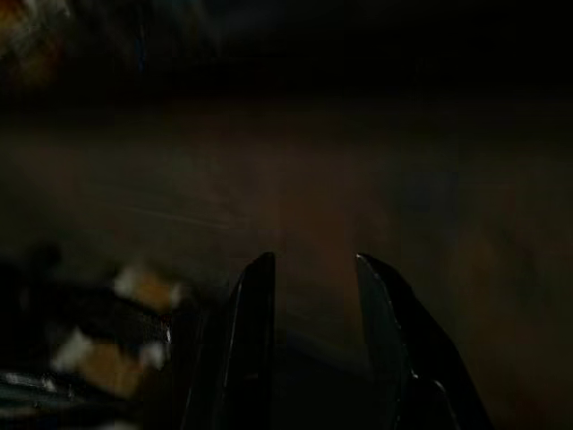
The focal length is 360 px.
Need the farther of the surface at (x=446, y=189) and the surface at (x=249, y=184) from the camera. The surface at (x=249, y=184)
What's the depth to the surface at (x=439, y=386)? 6.5 centimeters
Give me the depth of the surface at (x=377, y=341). 8.4 centimeters
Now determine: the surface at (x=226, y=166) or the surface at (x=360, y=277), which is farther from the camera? The surface at (x=226, y=166)
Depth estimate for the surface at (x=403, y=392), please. 6.7 centimeters
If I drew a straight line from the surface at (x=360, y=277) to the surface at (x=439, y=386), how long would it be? 4.2 centimeters
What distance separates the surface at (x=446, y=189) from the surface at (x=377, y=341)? 23.3 centimeters
